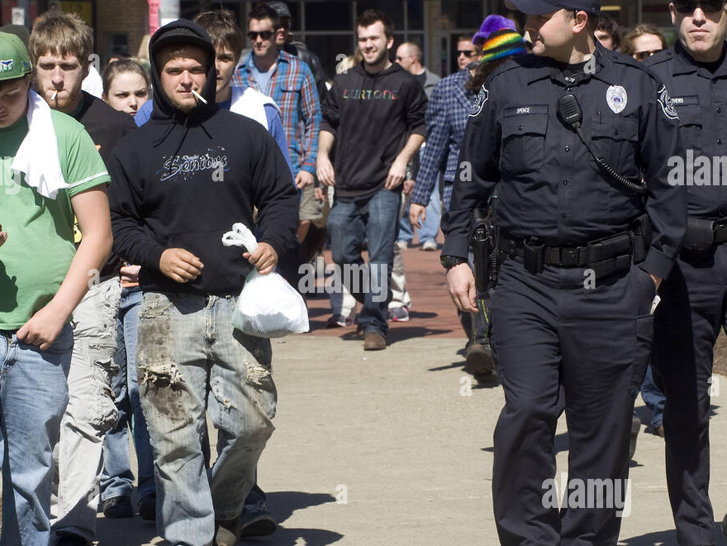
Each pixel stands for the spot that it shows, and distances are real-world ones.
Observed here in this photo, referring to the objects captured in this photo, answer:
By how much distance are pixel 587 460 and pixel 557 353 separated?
0.38m

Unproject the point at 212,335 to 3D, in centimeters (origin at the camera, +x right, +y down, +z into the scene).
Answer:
(-55, 23, 577)

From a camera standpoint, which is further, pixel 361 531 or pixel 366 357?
pixel 366 357

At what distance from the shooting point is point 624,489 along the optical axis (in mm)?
5462

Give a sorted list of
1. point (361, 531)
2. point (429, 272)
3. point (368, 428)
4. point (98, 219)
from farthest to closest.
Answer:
point (429, 272), point (368, 428), point (361, 531), point (98, 219)

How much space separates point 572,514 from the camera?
5363 mm

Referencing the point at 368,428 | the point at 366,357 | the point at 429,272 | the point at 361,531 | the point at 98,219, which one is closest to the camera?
the point at 98,219

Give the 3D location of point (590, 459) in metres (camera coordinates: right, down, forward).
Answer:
(0.78, 0.64, 5.37)

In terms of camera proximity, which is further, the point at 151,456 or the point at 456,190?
the point at 151,456

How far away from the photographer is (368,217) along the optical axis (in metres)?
11.5

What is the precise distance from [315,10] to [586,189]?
25.0 meters

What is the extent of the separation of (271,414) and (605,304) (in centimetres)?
134

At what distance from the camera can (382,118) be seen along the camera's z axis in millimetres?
11360

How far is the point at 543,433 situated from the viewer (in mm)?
5335

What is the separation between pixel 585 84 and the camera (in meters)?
5.34

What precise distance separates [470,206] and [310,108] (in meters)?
5.31

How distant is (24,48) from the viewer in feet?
16.7

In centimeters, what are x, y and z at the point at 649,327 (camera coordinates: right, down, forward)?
(98, 19, 538)

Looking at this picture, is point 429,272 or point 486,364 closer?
point 486,364

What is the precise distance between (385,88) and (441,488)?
4.78 metres

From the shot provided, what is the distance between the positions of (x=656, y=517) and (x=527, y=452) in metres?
1.49

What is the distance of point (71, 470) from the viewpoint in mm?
5943

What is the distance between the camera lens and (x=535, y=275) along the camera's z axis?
532 cm
